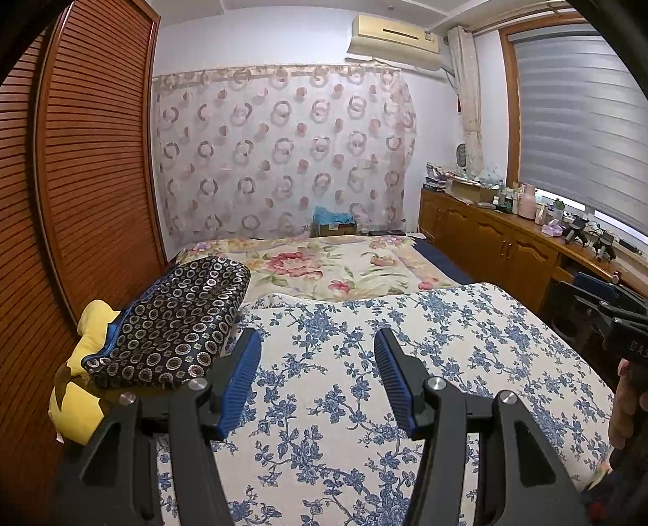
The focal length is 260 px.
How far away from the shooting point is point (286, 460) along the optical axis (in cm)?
19.9

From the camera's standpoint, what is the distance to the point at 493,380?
0.921ft

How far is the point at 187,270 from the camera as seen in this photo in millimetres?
415

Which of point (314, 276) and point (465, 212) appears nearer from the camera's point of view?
point (314, 276)

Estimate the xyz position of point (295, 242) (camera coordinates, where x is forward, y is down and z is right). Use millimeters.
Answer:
(1481, -120, -164)

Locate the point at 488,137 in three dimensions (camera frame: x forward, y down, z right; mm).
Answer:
(1670, -1078, 1410)

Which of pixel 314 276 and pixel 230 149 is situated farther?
pixel 230 149

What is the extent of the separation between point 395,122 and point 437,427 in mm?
2306

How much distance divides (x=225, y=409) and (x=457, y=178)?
202.1 centimetres

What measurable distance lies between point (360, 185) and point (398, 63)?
122.7cm

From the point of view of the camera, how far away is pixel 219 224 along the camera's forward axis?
1.973m

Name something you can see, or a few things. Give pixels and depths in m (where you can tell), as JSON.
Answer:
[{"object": "pink-flowered blanket", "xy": [321, 266], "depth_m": 1.204}, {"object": "blue-flowered cover", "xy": [363, 406], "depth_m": 0.267}, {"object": "yellow cushion", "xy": [77, 401]}, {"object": "wooden slatted wardrobe", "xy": [92, 179]}]

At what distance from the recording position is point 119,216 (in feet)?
2.341

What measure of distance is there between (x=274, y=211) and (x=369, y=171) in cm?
86.2

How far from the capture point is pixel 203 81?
1.474 m

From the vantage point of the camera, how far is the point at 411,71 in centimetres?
173.0

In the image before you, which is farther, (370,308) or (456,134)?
(456,134)

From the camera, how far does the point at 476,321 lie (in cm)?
40.5
